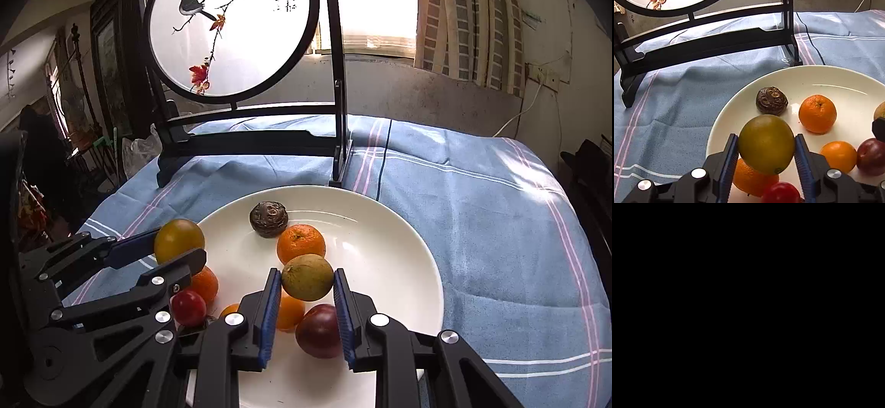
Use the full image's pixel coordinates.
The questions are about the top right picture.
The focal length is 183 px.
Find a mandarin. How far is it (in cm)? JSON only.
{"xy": [817, 113], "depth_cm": 19.3}
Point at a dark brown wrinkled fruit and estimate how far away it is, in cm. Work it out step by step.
Position in the image: (771, 101)
Edge pixels: (756, 98), (788, 103)
Apparent span = √((788 − 756)² + (103 − 98)²) = 32 px
Actual span ≈ 4.2 cm
Depth = focal length × actual span ÷ apparent span = 183 × 4.2 ÷ 32 = 24.0 cm
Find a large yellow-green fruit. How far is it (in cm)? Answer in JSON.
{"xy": [767, 144], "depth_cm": 10.3}
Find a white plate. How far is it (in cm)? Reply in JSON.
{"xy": [842, 80], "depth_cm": 25.5}
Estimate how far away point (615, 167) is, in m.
0.186
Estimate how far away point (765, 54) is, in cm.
36.9
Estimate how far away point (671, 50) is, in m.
0.316
